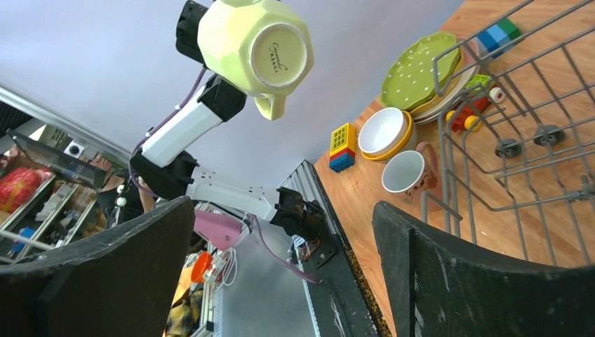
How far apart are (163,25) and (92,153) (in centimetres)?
41.4

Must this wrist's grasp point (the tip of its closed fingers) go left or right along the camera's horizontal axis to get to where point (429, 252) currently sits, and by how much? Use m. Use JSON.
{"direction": "right", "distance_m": 0.044}

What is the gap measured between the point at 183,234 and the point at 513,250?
452 mm

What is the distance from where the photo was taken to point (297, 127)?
0.936m

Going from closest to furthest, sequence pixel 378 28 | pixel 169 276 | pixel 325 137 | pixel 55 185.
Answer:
1. pixel 169 276
2. pixel 378 28
3. pixel 325 137
4. pixel 55 185

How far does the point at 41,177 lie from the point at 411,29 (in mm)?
4758

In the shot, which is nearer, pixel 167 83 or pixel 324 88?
pixel 167 83

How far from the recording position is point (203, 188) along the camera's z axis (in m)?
0.621

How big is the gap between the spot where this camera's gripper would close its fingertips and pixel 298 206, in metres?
0.542

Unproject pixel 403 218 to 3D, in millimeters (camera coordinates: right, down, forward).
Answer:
(40, 19, 109)

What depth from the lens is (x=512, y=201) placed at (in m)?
0.443

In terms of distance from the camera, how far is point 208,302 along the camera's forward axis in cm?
101.4

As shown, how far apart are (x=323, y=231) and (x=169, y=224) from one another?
2.086ft

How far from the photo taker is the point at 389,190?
50.0 cm

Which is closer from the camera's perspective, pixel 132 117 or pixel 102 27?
pixel 102 27

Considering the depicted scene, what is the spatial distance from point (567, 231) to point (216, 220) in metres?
0.939

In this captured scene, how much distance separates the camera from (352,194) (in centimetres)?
73.2

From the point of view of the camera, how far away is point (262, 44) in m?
0.215

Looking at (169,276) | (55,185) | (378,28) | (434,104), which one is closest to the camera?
(169,276)

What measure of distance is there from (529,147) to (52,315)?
0.582 m

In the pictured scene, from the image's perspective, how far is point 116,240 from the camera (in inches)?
3.53

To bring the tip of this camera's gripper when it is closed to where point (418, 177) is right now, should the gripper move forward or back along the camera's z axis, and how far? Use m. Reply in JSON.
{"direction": "forward", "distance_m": 0.352}

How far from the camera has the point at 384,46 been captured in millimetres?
853

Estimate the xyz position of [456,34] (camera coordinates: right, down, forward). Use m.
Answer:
(0.400, -0.327, 0.736)

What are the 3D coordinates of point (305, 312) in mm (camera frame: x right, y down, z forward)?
(24, 313, 644)

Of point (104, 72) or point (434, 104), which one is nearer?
point (434, 104)

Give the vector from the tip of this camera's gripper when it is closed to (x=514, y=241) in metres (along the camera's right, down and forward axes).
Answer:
(0.311, 0.086, 0.264)
